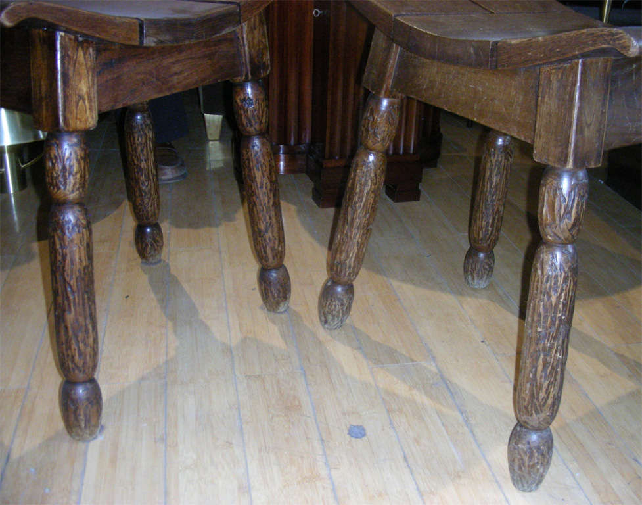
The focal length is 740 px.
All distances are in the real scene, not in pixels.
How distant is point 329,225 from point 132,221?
0.44 metres

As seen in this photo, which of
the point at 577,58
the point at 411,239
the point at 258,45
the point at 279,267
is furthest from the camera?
the point at 411,239

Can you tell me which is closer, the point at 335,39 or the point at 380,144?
the point at 380,144

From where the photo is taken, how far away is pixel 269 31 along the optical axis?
5.88 ft

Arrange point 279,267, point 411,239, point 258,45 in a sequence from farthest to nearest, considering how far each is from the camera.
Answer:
1. point 411,239
2. point 279,267
3. point 258,45

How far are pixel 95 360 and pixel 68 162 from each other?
0.26 metres

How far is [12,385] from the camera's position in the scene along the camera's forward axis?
1090 mm

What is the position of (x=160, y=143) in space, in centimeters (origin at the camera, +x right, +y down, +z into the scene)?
(-43, -30, 199)

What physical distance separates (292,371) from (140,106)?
0.52m

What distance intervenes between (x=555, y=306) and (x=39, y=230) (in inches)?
46.3

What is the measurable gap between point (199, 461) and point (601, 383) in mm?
623

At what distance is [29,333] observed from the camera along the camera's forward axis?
1217 mm

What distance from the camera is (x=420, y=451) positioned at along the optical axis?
0.98m

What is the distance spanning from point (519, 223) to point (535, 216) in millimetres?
58

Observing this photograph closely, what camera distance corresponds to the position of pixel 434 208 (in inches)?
70.6

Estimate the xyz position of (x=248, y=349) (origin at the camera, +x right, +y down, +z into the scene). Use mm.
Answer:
(-118, 157, 1191)

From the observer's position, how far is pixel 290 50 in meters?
1.82

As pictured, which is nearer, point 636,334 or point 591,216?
point 636,334

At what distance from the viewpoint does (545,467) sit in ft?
2.95

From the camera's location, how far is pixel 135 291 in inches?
53.2

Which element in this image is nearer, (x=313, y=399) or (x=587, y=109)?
(x=587, y=109)

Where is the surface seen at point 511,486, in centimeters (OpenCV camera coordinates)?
(24, 30, 93)

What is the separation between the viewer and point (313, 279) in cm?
142
